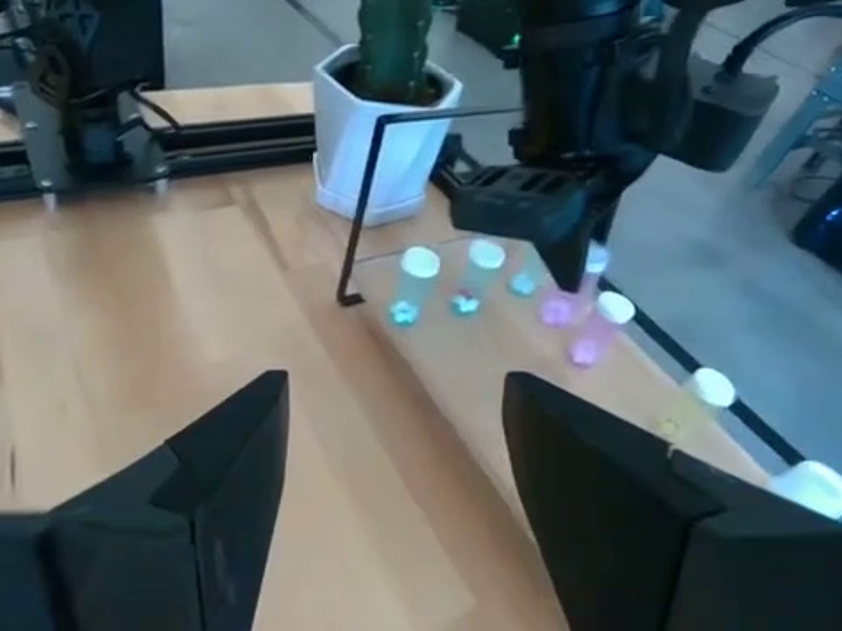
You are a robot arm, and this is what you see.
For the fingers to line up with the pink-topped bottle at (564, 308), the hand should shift 14.6 cm right.
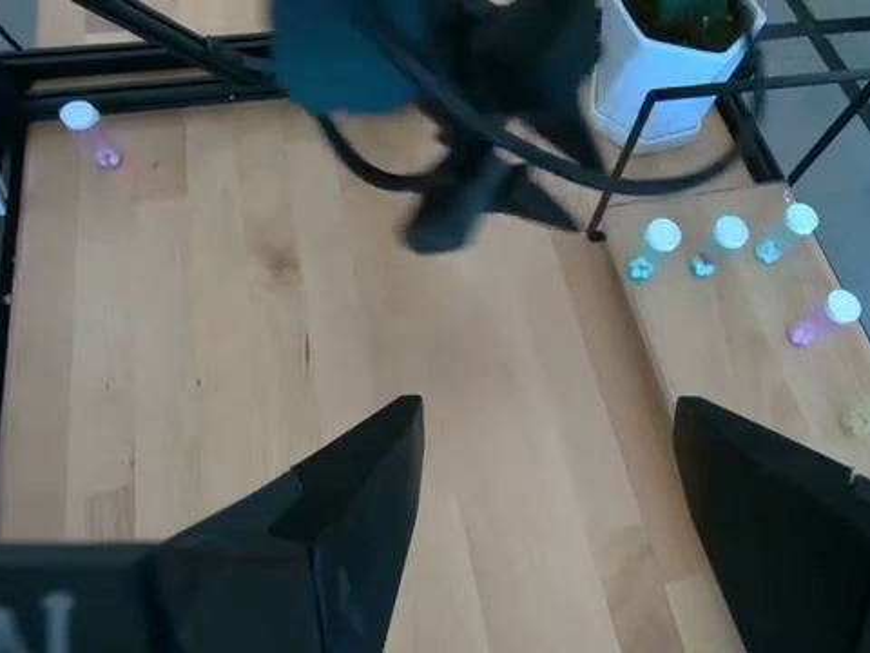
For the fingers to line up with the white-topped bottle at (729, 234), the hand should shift 17.8 cm right.
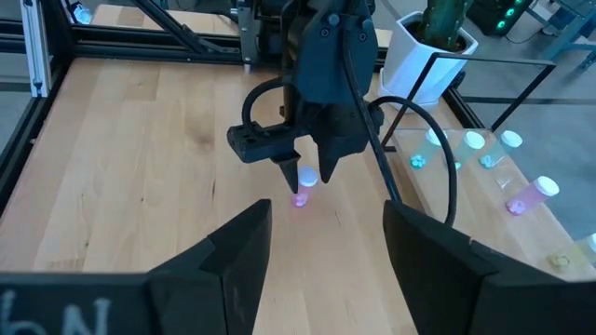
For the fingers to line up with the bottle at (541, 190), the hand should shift 29.7 cm right.
